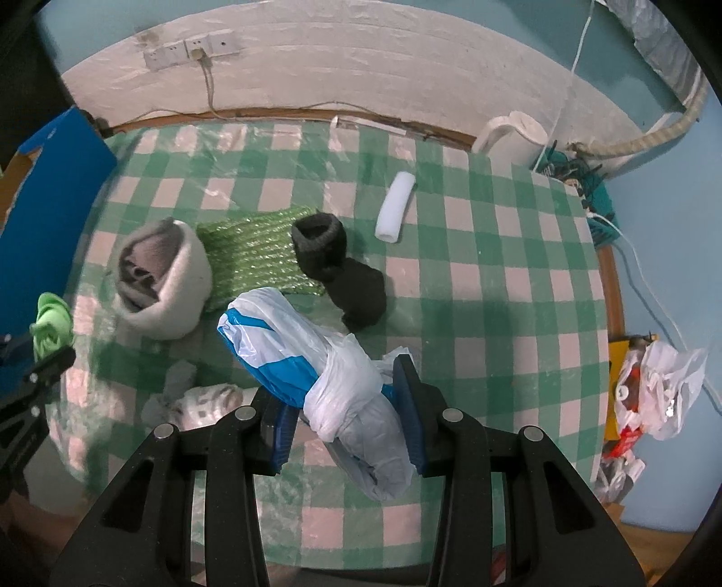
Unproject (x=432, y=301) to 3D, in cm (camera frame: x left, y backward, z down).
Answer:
(-7.1, -22.9, 0.8)

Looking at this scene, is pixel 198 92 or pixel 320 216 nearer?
pixel 320 216

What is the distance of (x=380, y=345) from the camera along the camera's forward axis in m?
0.216

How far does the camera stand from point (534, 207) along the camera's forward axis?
0.254m

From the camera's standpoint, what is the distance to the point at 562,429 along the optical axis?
0.627 ft

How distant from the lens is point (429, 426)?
72mm

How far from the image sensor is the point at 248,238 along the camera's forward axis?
217 millimetres

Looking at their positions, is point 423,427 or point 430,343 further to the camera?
point 430,343

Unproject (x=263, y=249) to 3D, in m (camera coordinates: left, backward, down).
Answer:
(0.070, -0.218, -0.035)

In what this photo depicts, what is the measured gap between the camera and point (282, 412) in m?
0.080

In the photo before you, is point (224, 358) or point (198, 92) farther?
point (198, 92)

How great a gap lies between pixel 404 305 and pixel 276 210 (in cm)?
13.9

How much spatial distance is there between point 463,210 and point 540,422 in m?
0.222

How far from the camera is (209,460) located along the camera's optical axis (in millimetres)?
54

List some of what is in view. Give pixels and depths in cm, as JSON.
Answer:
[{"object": "black sock", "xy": [336, 267], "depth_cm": 19.4}, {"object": "shiny green mat", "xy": [257, 258], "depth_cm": 21.5}, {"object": "knotted white-and-blue plastic bag", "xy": [316, 357], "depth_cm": 9.2}, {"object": "white foam tube", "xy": [395, 208], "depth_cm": 23.5}, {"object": "white kettle", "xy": [515, 136], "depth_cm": 49.9}]

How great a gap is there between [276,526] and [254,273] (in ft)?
0.654

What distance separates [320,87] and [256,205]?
2.120 ft

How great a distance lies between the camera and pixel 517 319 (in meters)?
0.226
